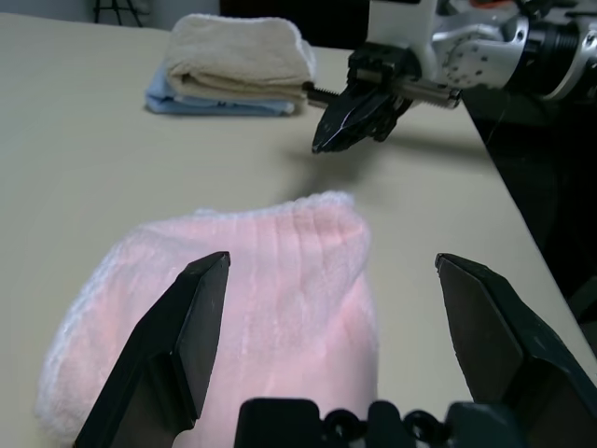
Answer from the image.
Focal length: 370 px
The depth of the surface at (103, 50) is 0.59 metres.
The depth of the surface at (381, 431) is 0.06 metres.
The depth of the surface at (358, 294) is 0.20 metres.
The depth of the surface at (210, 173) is 0.35 metres.
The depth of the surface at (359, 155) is 0.39 metres.
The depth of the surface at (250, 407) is 0.06 metres.
